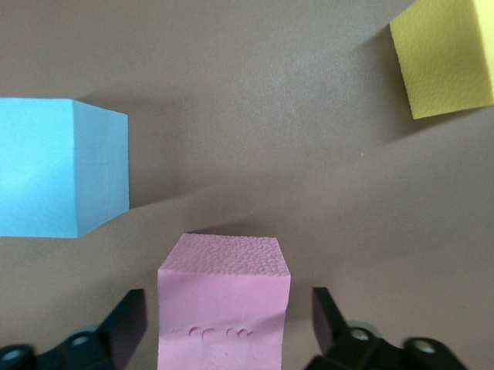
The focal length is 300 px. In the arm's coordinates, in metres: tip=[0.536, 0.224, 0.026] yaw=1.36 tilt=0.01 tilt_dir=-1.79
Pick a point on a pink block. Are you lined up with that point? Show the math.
Pink block: pixel (224, 285)
Spot straight below the gripper: (229, 294)
Gap right in the image ≈ 0.000 m
Gap up in the image ≈ 0.018 m
Image right, in the arm's axes = (cos(yaw), sin(yaw)) = (cos(1.36), sin(1.36)) = (0.209, 0.978)
Image up, in the arm's axes = (-sin(yaw), cos(yaw)) = (-0.978, 0.209)
Move = gap right × image right + gap up × image up = 0.000 × (0.209, 0.978) + 0.018 × (-0.978, 0.209) = (-0.018, 0.004) m
Target = tip + move = (0.536, 0.224) + (-0.018, 0.004) = (0.518, 0.228) m
Length of the move = √((-0.018)² + 0.004²) = 0.018 m
Lined up (within 0.02 m)? 0.018 < 0.02, so yes
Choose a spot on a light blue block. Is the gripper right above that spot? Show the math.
Light blue block: pixel (64, 146)
Spot straight below the gripper: (229, 294)
Gap right in the image ≈ -0.065 m
Gap up in the image ≈ 0.081 m
Image right, in the arm's axes = (cos(yaw), sin(yaw)) = (cos(1.36), sin(1.36)) = (0.209, 0.978)
Image up, in the arm's axes = (-sin(yaw), cos(yaw)) = (-0.978, 0.209)
Move = gap right × image right + gap up × image up = -0.065 × (0.209, 0.978) + 0.081 × (-0.978, 0.209) = (-0.093, -0.047) m
Target = tip + move = (0.536, 0.224) + (-0.093, -0.047) = (0.443, 0.177) m
Length of the move = √((-0.093)² + (-0.047)²) = 0.104 m
Lined up (within 0.02 m)? 0.104 ≥ 0.02, so no
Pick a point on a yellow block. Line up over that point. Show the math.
Yellow block: pixel (443, 38)
Spot straight below the gripper: (229, 294)
Gap right in the image ≈ 0.103 m
Gap up in the image ≈ 0.129 m
Image right, in the arm's axes = (cos(yaw), sin(yaw)) = (cos(1.36), sin(1.36)) = (0.209, 0.978)
Image up, in the arm's axes = (-sin(yaw), cos(yaw)) = (-0.978, 0.209)
Move = gap right × image right + gap up × image up = 0.103 × (0.209, 0.978) + 0.129 × (-0.978, 0.209) = (-0.105, 0.128) m
Target = tip + move = (0.536, 0.224) + (-0.105, 0.128) = (0.431, 0.352) m
Length of the move = √((-0.105)² + 0.128²) = 0.166 m
Lined up before moving (within 0.02 m)? 0.166 ≥ 0.02, so no
